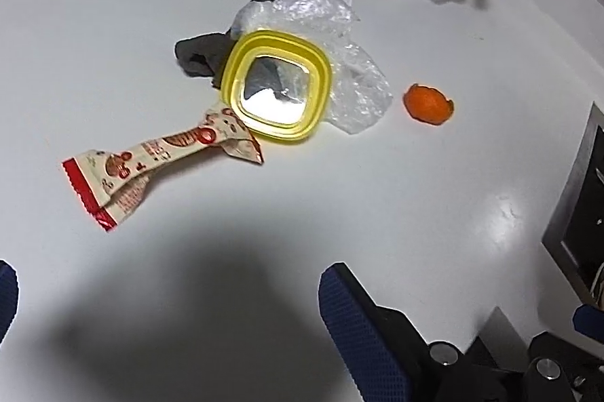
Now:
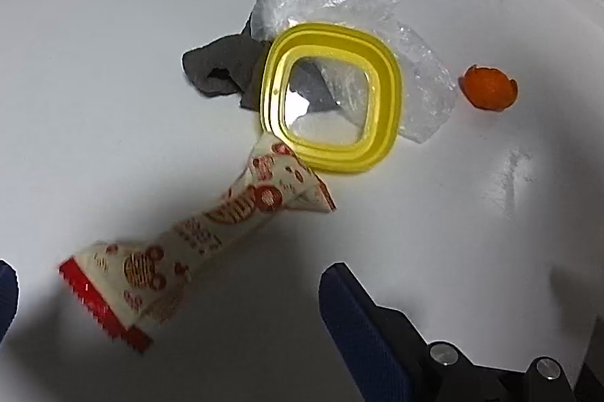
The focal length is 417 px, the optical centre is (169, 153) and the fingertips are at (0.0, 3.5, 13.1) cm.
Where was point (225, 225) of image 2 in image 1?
[175, 146]
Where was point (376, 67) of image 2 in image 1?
[318, 69]
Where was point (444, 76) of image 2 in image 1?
[383, 87]
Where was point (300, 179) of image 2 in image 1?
[233, 131]
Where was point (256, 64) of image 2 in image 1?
[226, 56]
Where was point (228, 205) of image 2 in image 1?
[180, 135]
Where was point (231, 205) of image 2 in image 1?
[182, 135]
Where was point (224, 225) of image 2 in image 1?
[174, 146]
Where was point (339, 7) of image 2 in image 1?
[297, 21]
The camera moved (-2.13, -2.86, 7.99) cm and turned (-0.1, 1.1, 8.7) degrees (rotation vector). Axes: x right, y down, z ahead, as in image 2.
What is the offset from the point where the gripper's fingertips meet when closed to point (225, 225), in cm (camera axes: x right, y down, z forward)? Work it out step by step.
In image 1: (175, 146)
Lens distortion: small
Corrected for the turn = (175, 146) rotated by (0.1, -1.1, -8.7) degrees = (166, 145)
Shift in y = 145 - 225 = -80 px
Pixels from centre = 145 - 153 = -8 px
Depth = (focal length * move down - pixels from centre * move ahead) / shift = (417 * (-2.86) - (-8) * 7.99) / (-80) = (-1192.62 - (-63.92)) / (-80) = -1128.7 / (-80) = 14.1 cm
Right of the camera = (x - centre x) * depth / focal length = (225 - 169) * 14.1 / 417 = 1.9 cm
Down from the camera = (y - centre y) * depth / focal length = (225 - 153) * 14.1 / 417 = 2.4 cm
From the fingertips = (right, down, depth) - fingertips = (1.9, 2.4, 14.1) - (0.0, 3.5, 13.1) = (1.9, -1.1, 1.0) cm
Would closing now pinch that exact spot? maybe
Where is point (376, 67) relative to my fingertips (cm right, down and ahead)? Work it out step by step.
In image 1: (318, 69)
Lens distortion: too large to triangulate
Estimated depth ≈ 19.5 cm
Right of the camera ≈ 10.8 cm
Down from the camera ≈ -4.5 cm
From the fingertips = (right, down, depth) - fingertips = (10.8, -4.5, 19.5) - (0.0, 3.5, 13.1) = (10.8, -8.0, 6.4) cm
Would closing now pinch that exact spot? no
